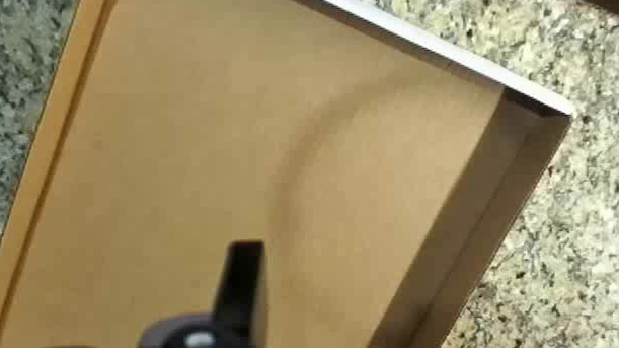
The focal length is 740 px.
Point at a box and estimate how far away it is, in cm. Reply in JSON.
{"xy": [263, 116], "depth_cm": 54.0}
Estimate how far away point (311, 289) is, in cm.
59.2
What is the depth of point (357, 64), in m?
0.527
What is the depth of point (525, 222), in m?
0.578
